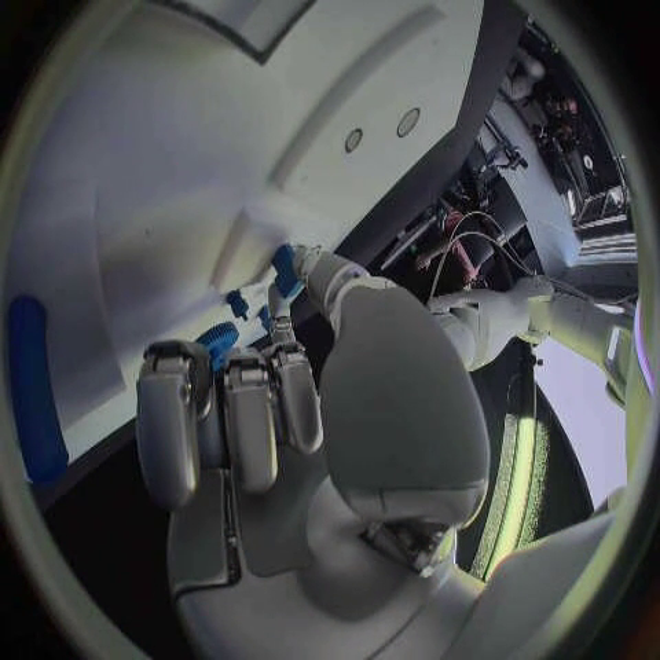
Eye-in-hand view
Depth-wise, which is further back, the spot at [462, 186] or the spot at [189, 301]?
the spot at [462, 186]
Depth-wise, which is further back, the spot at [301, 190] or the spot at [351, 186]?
the spot at [351, 186]
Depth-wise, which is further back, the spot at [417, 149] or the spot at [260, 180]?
the spot at [417, 149]
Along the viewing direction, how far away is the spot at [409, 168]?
6.3 inches
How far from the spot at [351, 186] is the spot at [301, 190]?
2.0 inches
